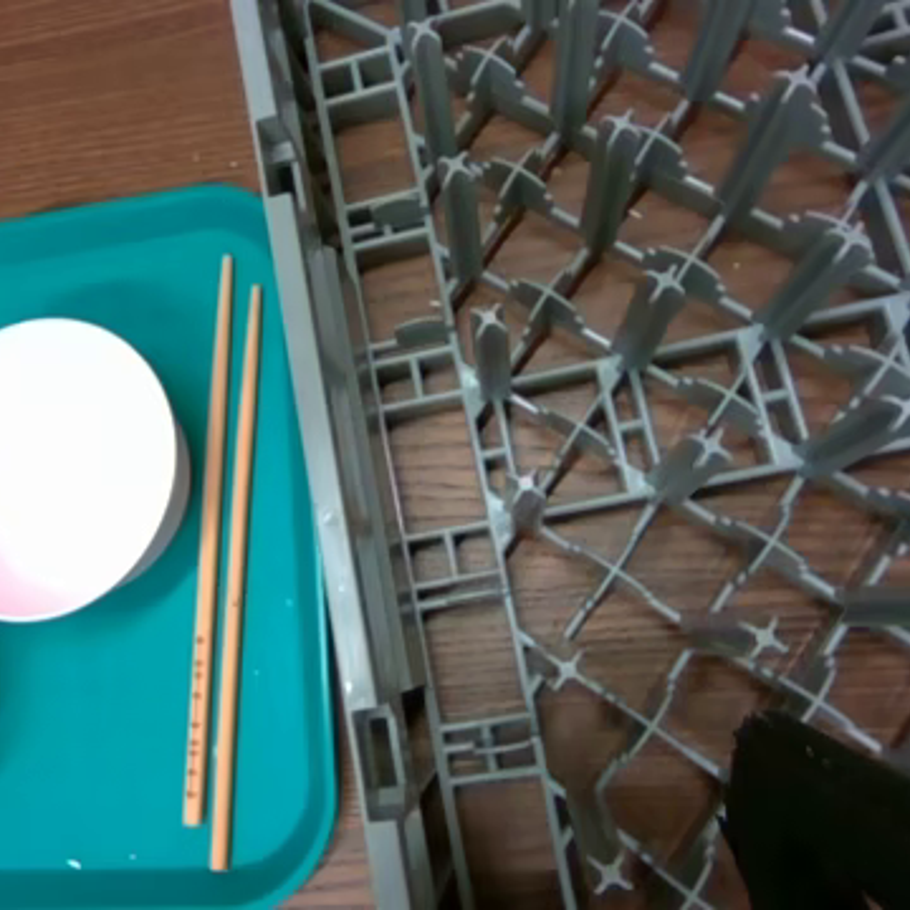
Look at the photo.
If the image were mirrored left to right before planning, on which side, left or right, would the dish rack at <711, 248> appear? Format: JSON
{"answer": "left"}
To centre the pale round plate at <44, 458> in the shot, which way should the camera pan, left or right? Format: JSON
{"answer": "left"}
